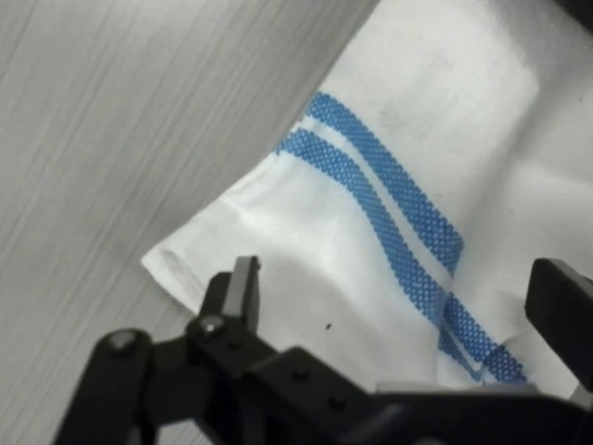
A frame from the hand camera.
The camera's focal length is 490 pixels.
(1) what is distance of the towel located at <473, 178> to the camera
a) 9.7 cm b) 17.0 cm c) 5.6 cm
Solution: b
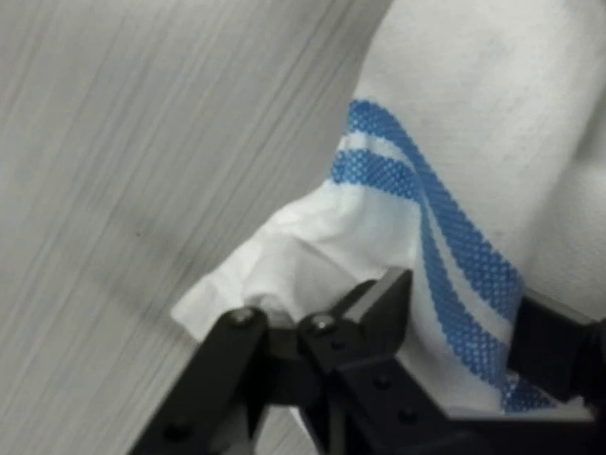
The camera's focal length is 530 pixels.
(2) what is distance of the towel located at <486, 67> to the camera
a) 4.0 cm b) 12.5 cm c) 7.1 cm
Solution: b
